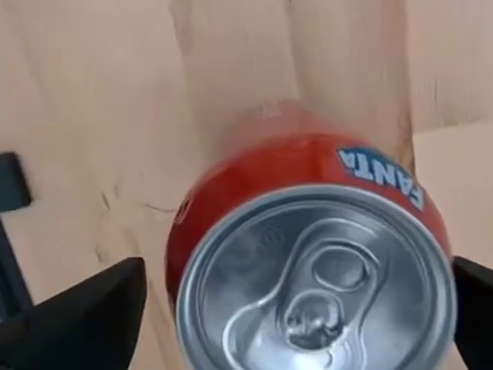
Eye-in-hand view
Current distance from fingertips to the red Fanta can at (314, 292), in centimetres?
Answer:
2.4 centimeters
